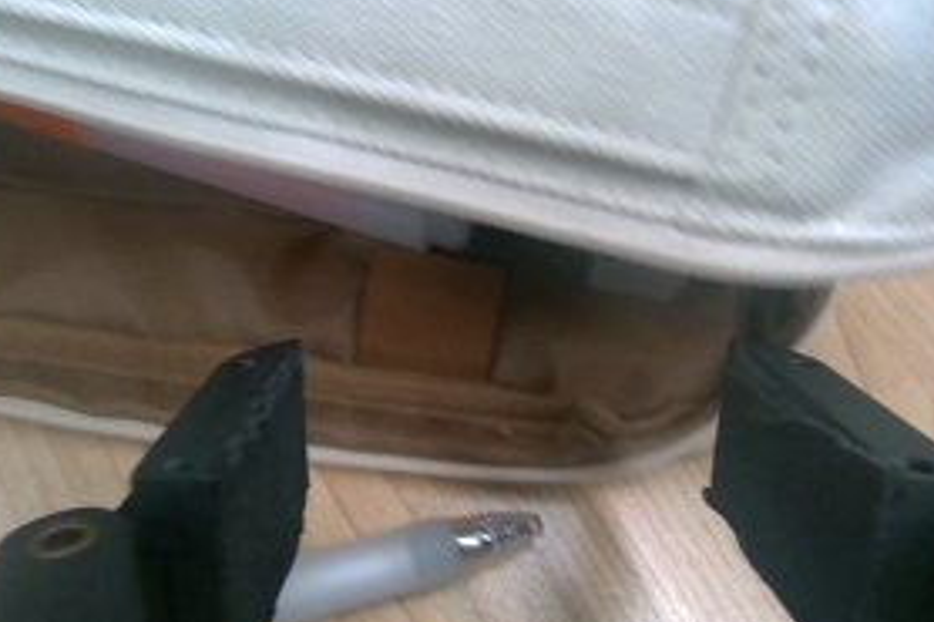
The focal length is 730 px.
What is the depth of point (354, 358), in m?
0.141
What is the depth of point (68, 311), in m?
0.145
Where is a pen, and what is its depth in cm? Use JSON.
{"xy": [411, 559], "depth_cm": 12.4}
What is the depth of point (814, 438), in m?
0.077
